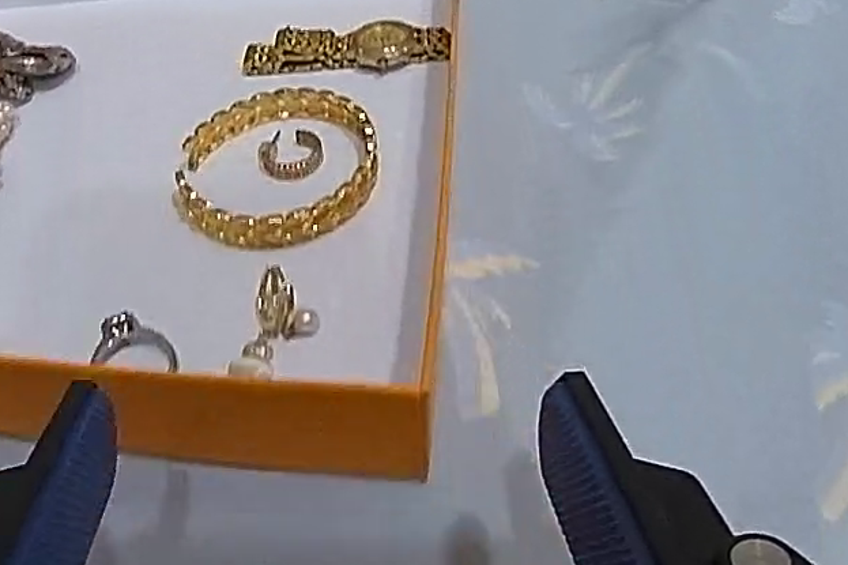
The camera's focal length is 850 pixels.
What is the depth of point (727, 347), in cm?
17.1
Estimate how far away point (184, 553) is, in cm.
15.1
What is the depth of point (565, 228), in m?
0.21
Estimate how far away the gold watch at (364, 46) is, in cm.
28.3
